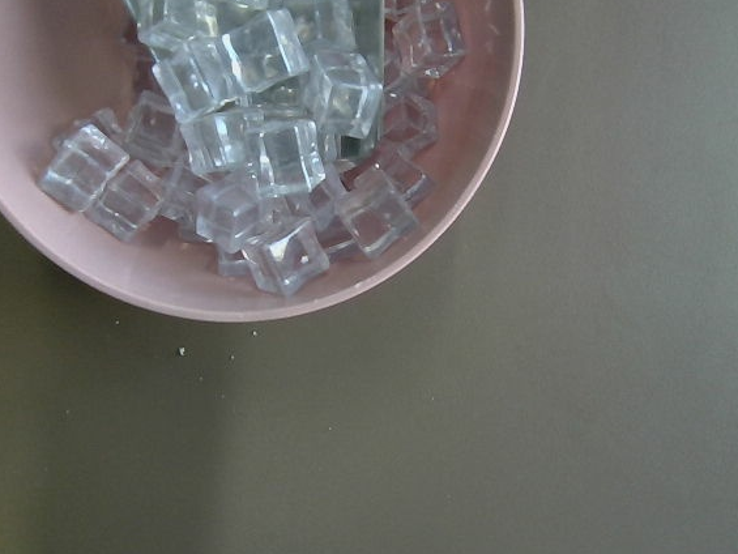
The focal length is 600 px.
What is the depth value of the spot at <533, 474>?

31.8 cm.

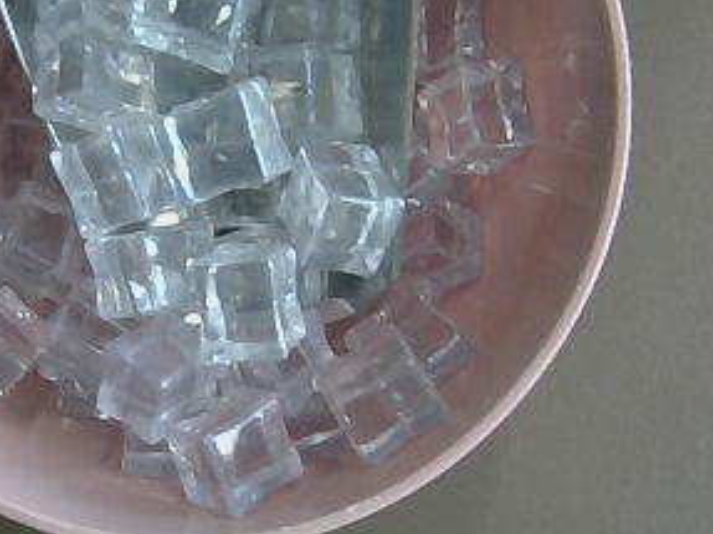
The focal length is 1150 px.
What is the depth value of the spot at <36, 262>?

29.4 cm.

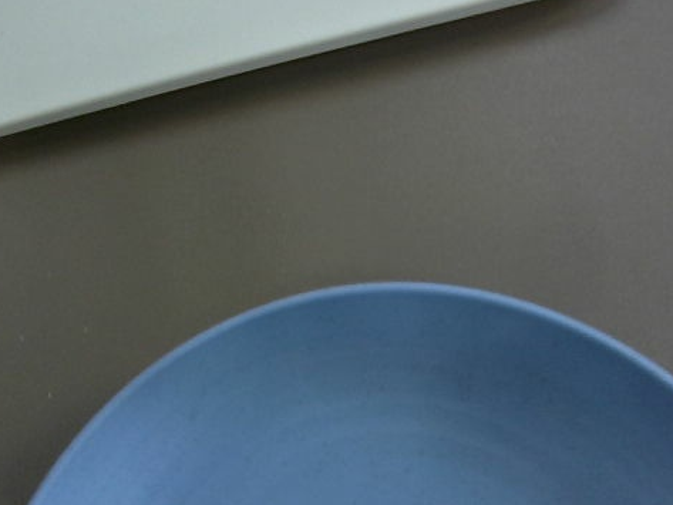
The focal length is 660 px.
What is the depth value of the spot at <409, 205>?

22.0 cm.

